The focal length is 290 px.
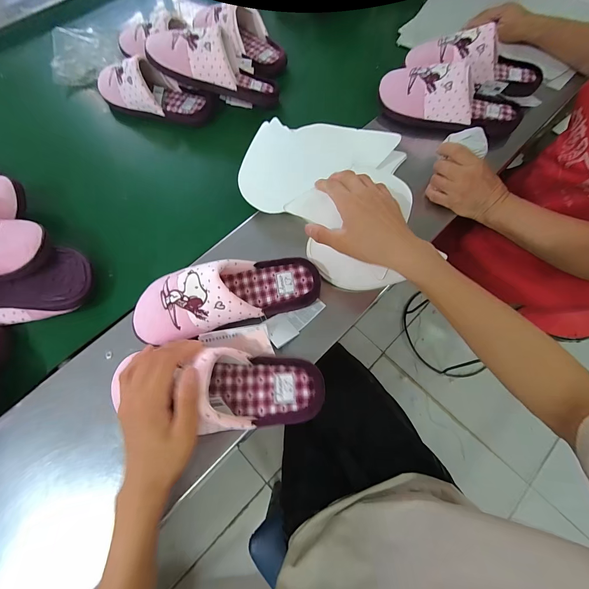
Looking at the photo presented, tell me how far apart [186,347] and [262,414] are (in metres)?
0.12

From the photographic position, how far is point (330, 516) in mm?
417

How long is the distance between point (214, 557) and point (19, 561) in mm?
744

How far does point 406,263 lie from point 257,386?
0.744 feet

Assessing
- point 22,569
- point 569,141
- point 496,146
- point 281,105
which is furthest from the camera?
point 281,105

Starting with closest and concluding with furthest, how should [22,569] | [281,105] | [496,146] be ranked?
[22,569]
[496,146]
[281,105]

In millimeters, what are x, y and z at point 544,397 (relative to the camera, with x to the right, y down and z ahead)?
(275, 114, 318)

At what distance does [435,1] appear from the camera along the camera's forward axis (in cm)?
68.9

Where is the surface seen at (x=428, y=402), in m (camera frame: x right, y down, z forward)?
(0.474, 0.380, 1.018)

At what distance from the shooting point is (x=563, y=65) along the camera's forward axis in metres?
0.56

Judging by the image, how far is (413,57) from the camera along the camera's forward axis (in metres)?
0.55

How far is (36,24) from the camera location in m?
0.66

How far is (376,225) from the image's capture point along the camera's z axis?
33.3 cm

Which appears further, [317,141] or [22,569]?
[317,141]

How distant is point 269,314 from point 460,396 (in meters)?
0.94

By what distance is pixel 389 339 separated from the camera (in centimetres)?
110.3

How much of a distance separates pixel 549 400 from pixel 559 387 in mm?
18

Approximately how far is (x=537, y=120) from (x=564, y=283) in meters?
0.31

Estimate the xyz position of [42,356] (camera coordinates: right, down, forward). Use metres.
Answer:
(-0.366, 0.089, 0.419)

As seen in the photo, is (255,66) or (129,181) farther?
(255,66)

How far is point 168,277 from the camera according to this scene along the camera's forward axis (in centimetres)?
38.0

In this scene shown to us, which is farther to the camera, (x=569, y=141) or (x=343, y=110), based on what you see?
(x=343, y=110)

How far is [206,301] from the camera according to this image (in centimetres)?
35.4
